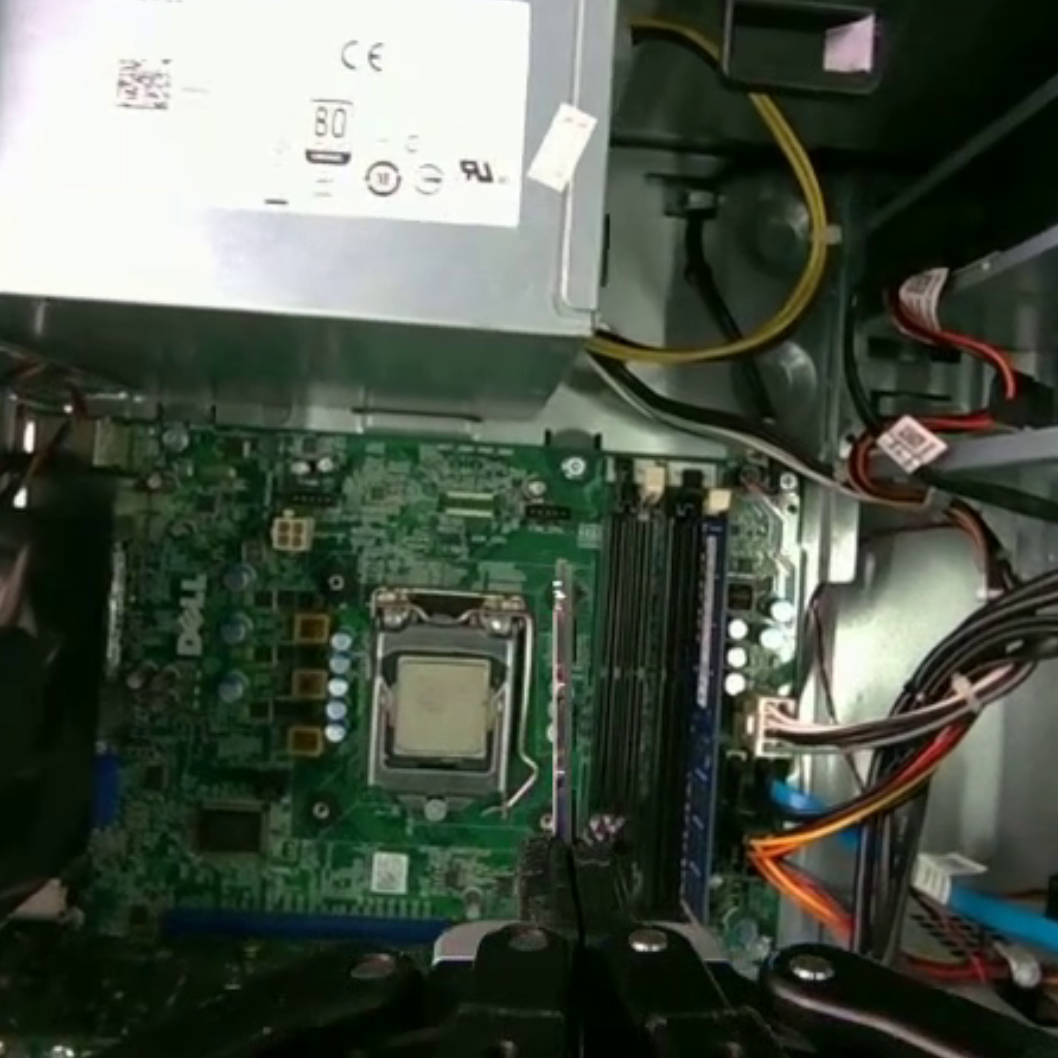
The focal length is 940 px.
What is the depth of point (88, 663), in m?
0.249
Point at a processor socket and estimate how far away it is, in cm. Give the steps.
Location: (449, 651)
Opposite edges: (450, 795), (453, 594)
Size in the image = √((453 − 450)² + (795 − 594)²) = 201 px
True size ≈ 6.5 cm
Depth = focal length × true size ÷ size in the image = 940 × 6.5 ÷ 201 = 30.4 cm
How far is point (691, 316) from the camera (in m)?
0.328
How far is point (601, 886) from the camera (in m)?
0.139
